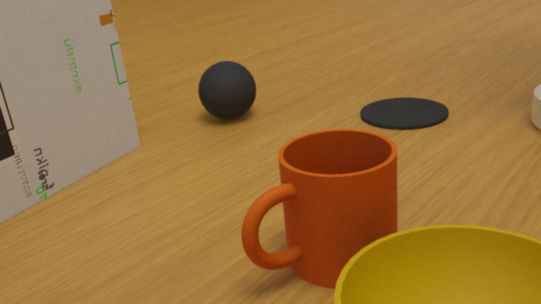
How far back from the lens is pixel [407, 260]?
(1) 296 mm (2) 560 mm
Answer: (1) 296 mm
What depth does the camera see the ball at [227, 90] at?
(1) 2637 mm (2) 591 mm (3) 1248 mm (4) 5573 mm
Answer: (2) 591 mm
Checking: how far is the coaster at [404, 113] from my camera right now?
(1) 582 mm (2) 178 mm (3) 322 mm (4) 99 mm
Answer: (1) 582 mm
Which is nearer in depth, the mug at [328, 202] or pixel [275, 161]?
(1) pixel [275, 161] (2) the mug at [328, 202]
Answer: (2) the mug at [328, 202]
